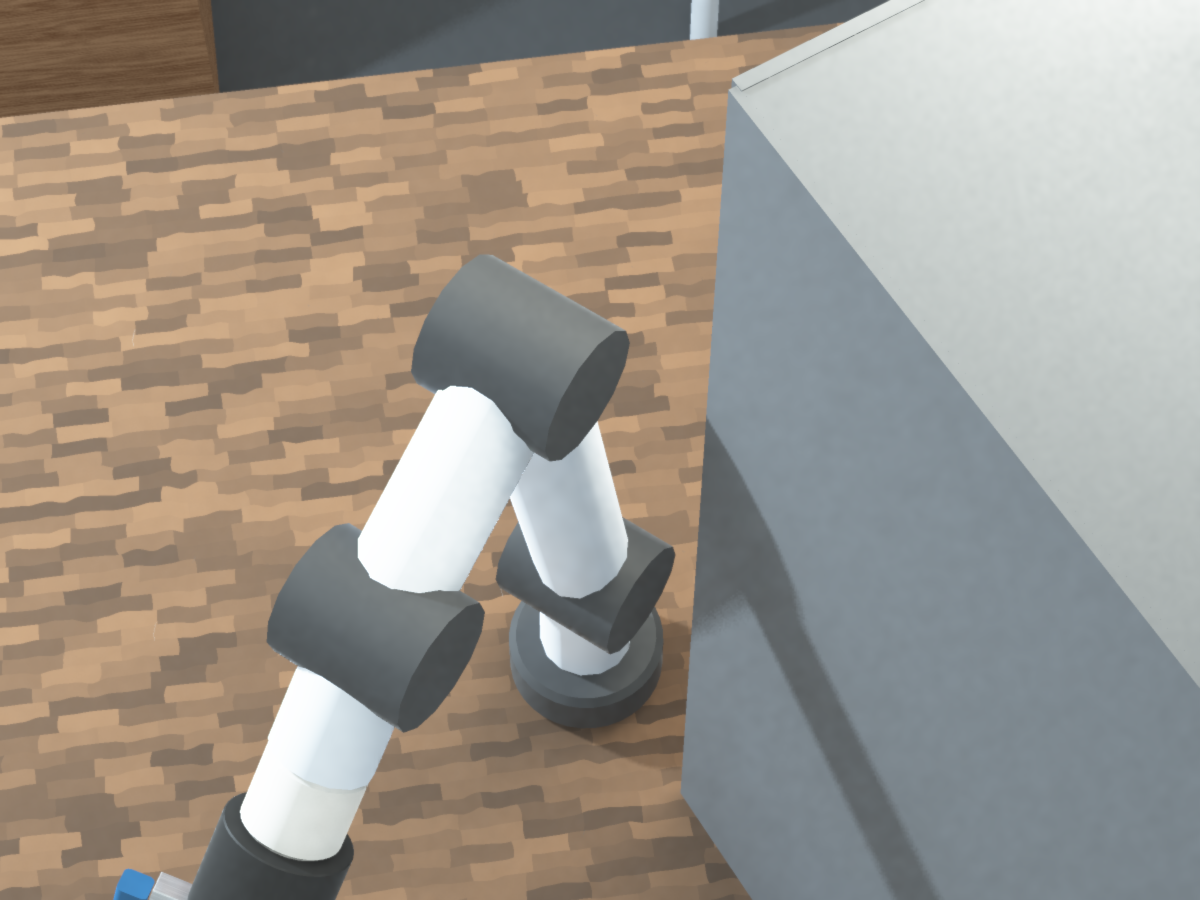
Between pixel x=163, y=714 and pixel x=933, y=163, the object deeper in the scene is pixel x=163, y=714.
The estimated depth of pixel x=656, y=9 from the camera is 298 centimeters.
The photo places pixel x=1197, y=373 at a depth of 94 centimeters.
